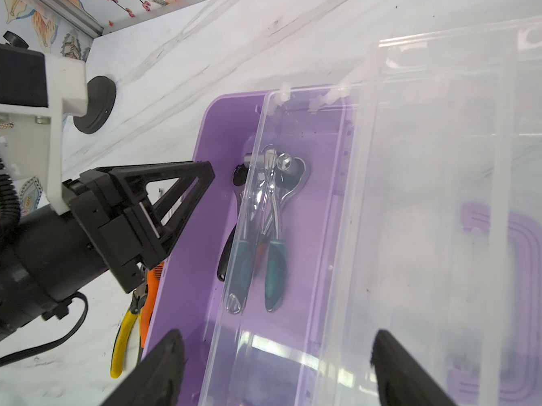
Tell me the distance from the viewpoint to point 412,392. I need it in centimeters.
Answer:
About 7.0 cm.
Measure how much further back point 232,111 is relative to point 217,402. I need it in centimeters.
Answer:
About 9.7 cm.
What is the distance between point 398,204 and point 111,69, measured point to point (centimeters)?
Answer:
About 60.0 cm.
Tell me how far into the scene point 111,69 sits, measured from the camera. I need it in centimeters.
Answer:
About 55.4 cm.
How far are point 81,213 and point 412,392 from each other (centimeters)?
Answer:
About 17.1 cm.
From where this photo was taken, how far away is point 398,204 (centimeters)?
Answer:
About 24.1 cm.
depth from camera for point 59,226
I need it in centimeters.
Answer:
About 17.2 cm.
